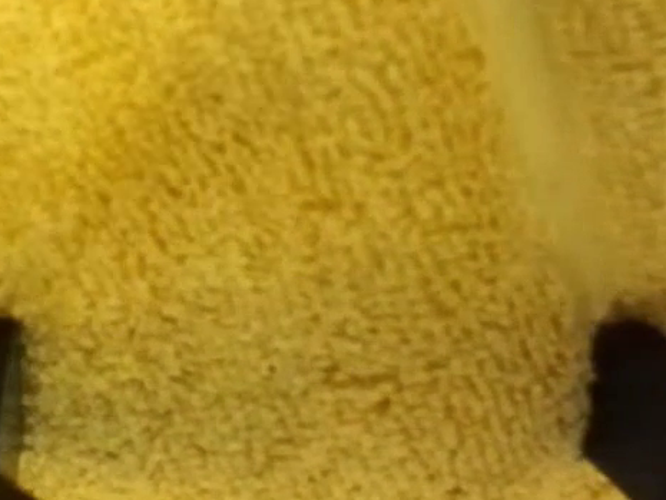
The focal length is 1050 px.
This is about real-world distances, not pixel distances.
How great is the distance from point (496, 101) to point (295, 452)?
0.059 metres

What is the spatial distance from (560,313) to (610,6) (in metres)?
0.043

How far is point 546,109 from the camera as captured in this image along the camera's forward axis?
0.149 meters

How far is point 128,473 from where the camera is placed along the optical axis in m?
0.158

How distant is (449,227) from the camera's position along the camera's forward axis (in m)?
0.150

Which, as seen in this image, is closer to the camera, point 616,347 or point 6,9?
point 6,9

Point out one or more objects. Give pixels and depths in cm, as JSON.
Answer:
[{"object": "towel", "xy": [141, 3], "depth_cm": 13.7}]

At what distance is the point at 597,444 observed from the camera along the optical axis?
0.546ft

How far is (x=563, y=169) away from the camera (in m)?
0.153

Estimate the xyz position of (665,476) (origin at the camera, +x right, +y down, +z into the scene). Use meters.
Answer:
(0.043, 0.030, 0.150)

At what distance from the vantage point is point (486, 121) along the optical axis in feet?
0.484

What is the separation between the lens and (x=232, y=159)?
14.4 centimetres

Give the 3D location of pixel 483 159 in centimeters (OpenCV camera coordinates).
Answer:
(2.0, -1.2, 14.9)

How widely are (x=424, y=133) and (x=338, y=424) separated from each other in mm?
45

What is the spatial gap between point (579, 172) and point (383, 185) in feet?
0.089

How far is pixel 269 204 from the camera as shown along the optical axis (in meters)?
0.147

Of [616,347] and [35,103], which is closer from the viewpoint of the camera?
[35,103]
